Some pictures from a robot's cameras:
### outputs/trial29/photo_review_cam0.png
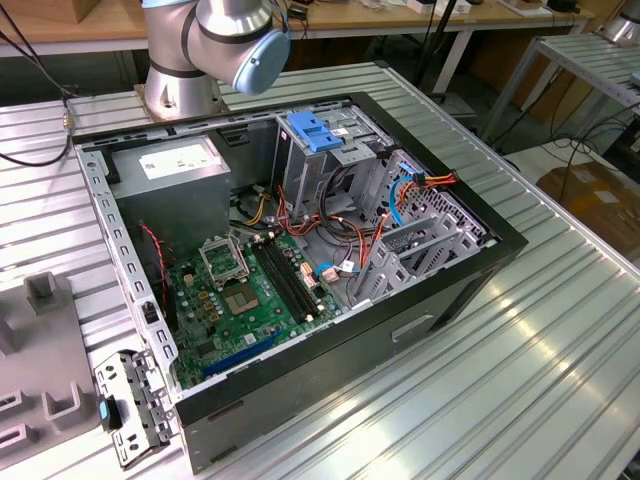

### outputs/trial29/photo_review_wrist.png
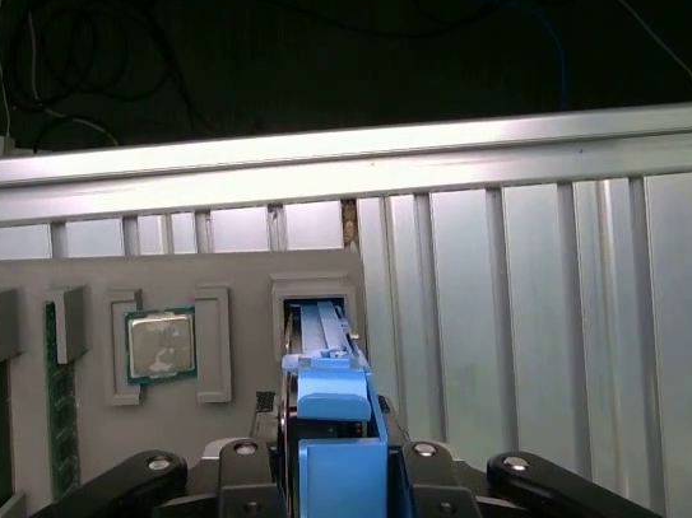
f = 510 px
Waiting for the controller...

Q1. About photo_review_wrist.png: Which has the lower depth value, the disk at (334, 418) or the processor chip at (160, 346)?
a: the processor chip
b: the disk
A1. b

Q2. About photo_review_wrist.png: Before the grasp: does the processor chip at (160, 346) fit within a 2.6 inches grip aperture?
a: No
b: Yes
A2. b

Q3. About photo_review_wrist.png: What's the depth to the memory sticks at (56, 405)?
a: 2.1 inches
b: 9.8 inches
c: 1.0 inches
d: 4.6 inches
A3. b

